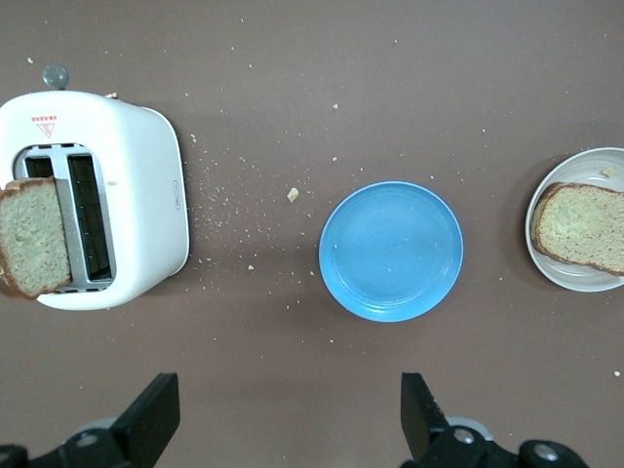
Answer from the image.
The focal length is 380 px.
**Question:** Suppose you trimmed away the right half of the picture. Would most of the toaster remain?
**Answer:** yes

**Question:** If an object at the centre and the toaster were listed from left to right, would the toaster be listed after or before the centre object?
**Answer:** before

